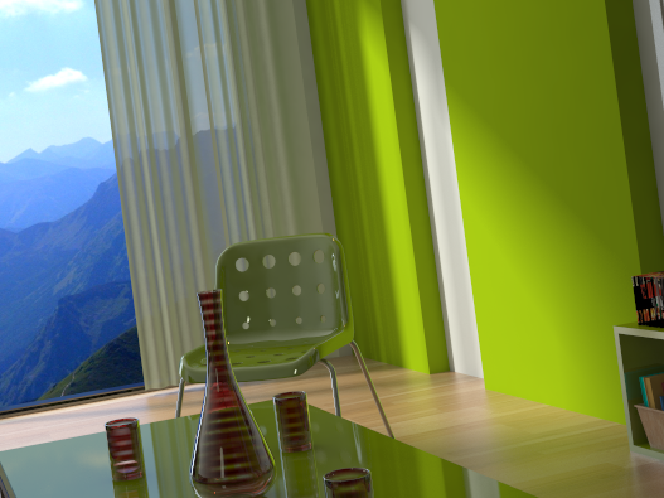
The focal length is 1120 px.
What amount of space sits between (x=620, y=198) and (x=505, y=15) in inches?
34.1

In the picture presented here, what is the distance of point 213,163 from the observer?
5.51m

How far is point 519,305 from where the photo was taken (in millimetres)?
4313

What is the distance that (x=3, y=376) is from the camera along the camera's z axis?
11.3m

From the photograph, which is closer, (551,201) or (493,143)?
(551,201)

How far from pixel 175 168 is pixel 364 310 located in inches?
47.1

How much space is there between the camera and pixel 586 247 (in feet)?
12.6

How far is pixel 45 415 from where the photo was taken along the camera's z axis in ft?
17.1

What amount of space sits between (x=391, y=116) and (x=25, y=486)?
3035mm

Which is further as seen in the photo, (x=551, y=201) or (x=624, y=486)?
(x=551, y=201)

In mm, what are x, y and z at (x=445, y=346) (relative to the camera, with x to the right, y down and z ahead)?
(508, 436, 5152)

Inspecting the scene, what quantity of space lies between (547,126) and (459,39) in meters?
0.66

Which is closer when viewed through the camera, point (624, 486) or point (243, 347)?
point (624, 486)

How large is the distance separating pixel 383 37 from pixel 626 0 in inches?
63.9

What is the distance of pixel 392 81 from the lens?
5.05 meters

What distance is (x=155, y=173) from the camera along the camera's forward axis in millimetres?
5435

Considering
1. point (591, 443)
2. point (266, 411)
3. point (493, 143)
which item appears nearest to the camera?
point (266, 411)

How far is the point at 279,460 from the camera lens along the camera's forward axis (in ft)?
7.90

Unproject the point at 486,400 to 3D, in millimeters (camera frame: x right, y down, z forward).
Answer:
(595, 583, 4443)

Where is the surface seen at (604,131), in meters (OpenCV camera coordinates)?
(0.87, -0.38, 3.66)

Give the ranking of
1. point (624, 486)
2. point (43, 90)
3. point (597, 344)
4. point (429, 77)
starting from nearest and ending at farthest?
point (624, 486), point (597, 344), point (429, 77), point (43, 90)

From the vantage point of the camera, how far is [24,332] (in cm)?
1130

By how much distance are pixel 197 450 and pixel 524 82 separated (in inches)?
93.1
